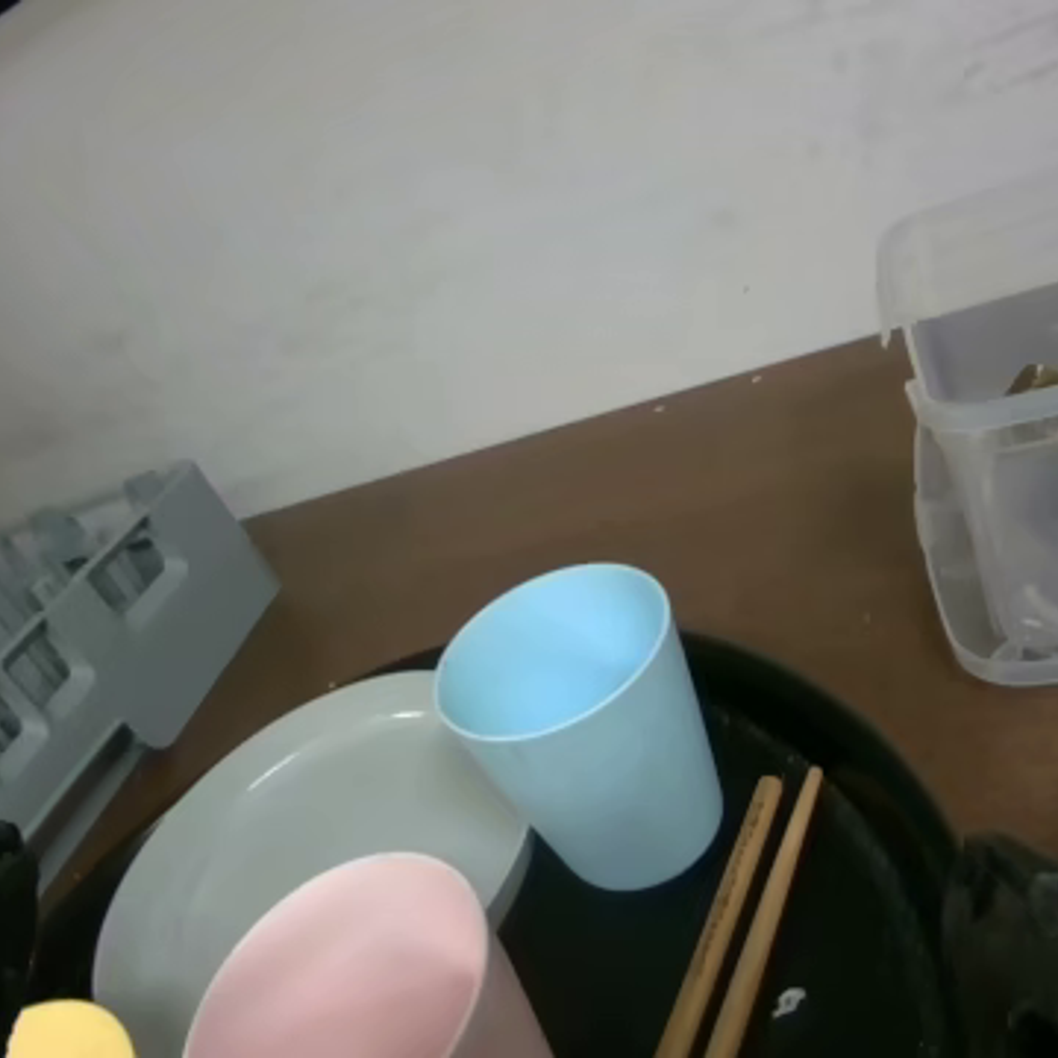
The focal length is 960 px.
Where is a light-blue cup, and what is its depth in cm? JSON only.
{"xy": [606, 809], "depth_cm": 27.7}
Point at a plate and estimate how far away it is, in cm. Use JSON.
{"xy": [354, 783], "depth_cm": 41.4}
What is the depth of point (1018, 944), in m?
0.082
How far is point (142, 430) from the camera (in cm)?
76.4
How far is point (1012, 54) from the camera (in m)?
0.479
